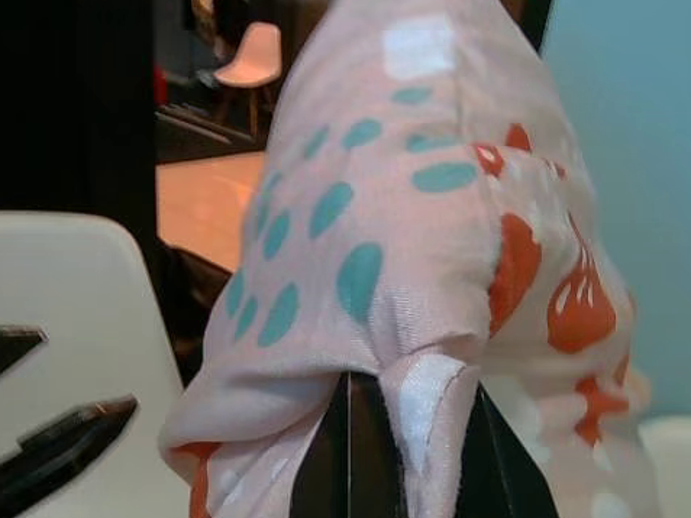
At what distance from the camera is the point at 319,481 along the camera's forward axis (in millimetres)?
72

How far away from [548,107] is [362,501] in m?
0.154

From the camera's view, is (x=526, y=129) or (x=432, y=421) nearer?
(x=432, y=421)

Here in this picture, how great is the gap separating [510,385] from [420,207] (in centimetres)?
4.5

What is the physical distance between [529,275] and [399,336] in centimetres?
4.1

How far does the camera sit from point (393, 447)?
0.075 meters

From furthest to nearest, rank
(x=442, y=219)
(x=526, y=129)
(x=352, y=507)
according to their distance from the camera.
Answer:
(x=526, y=129)
(x=442, y=219)
(x=352, y=507)

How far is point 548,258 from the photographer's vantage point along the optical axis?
0.122 meters

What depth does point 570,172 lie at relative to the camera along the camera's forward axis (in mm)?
168

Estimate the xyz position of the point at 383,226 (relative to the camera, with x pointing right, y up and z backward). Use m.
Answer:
(0.007, 0.006, -0.110)

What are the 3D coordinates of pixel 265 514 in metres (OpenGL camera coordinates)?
(-0.014, -0.046, -0.105)

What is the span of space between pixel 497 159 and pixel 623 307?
5.1 centimetres

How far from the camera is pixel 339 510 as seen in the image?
0.068m

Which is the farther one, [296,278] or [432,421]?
[296,278]

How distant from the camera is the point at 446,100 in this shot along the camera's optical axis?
155mm

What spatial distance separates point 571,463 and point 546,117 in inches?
4.07

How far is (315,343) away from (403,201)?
33mm

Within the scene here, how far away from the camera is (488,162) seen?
13.2cm

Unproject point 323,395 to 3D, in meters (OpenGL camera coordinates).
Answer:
(-0.004, -0.025, -0.106)

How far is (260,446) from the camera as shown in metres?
0.122

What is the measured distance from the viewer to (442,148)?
13.3 centimetres

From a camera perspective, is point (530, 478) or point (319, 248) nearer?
point (530, 478)

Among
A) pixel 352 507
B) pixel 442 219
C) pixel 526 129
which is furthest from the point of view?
pixel 526 129
